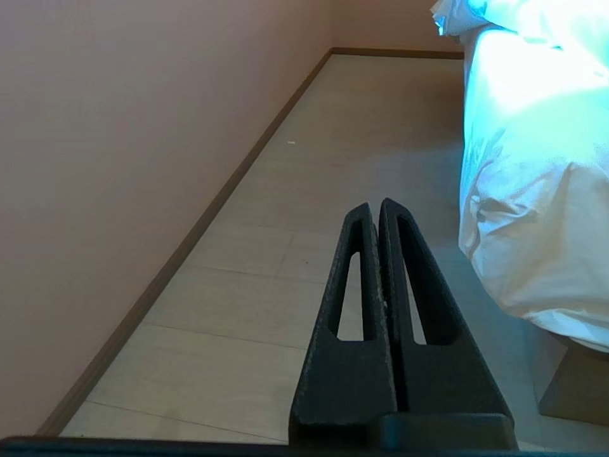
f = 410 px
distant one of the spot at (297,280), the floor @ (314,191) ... floor @ (314,191)
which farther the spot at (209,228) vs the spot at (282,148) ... spot at (282,148)
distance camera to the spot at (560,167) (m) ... 0.44
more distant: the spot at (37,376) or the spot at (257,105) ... spot at (257,105)
